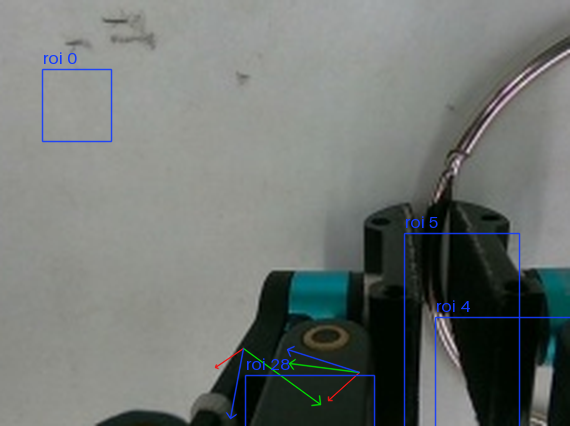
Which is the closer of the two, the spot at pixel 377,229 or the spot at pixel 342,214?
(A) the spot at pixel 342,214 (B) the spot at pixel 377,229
(B)
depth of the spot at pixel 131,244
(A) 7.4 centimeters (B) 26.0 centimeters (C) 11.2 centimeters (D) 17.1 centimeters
(C)
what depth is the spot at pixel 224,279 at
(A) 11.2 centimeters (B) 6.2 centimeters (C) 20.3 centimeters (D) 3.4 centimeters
(A)
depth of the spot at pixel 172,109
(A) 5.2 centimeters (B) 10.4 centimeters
(B)
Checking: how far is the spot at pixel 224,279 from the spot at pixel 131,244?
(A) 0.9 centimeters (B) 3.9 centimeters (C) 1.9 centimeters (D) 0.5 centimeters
(C)
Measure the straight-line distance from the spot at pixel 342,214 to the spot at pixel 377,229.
2.1 centimeters
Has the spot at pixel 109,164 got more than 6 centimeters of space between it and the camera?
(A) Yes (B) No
(A)
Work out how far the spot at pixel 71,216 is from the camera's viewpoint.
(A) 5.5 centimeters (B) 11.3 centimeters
(B)
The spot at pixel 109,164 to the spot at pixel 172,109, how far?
1.6 centimeters
